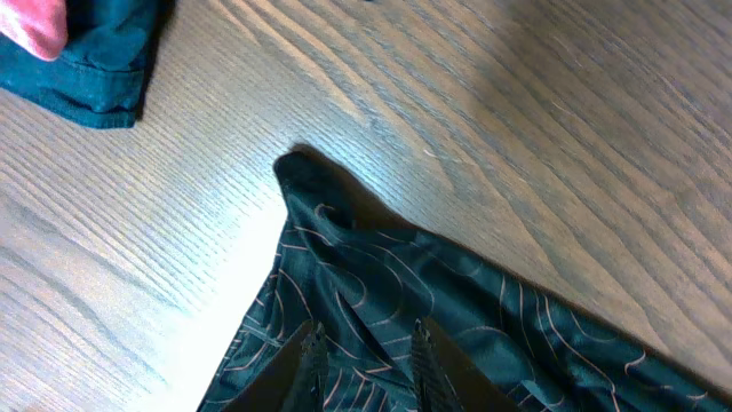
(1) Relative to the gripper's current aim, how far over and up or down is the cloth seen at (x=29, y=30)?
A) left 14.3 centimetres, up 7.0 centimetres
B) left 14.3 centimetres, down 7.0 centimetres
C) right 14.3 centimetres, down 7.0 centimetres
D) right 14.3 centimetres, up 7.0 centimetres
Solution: A) left 14.3 centimetres, up 7.0 centimetres
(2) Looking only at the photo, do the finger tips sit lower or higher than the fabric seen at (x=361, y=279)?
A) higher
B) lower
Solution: B) lower
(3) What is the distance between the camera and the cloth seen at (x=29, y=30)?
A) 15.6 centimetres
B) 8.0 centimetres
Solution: A) 15.6 centimetres
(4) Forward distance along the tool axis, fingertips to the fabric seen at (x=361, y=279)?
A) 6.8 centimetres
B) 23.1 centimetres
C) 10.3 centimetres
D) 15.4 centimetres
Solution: C) 10.3 centimetres
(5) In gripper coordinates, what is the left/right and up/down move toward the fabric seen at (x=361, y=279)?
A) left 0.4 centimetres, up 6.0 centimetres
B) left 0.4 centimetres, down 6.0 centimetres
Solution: B) left 0.4 centimetres, down 6.0 centimetres
